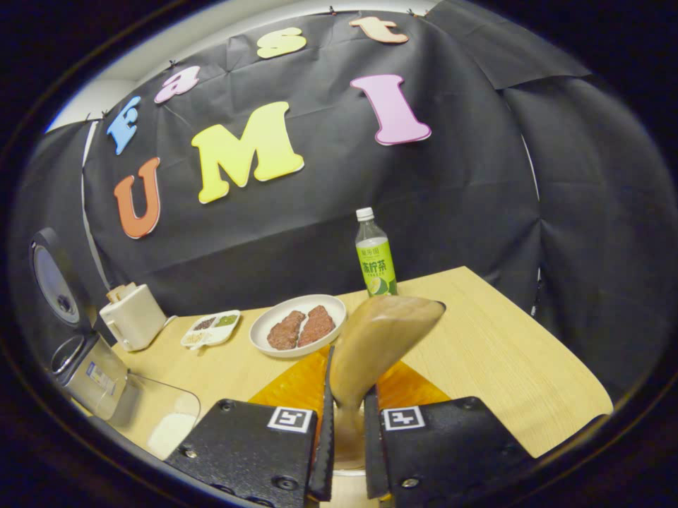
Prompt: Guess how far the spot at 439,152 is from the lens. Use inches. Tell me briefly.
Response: Seen from the camera, the spot at 439,152 lies at a depth of 21.5 in.

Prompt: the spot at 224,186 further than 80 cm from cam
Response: no

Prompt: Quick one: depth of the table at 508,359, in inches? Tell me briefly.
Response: The table at 508,359 is at a depth of 8.3 in.

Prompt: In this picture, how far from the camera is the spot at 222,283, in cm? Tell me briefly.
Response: In this image, the depth of the spot at 222,283 is roughly 65.2 cm.

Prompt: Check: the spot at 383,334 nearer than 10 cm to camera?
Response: yes

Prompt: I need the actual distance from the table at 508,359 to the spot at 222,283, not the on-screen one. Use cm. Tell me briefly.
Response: Between the table at 508,359 and the spot at 222,283, the distance is 75.1 cm.

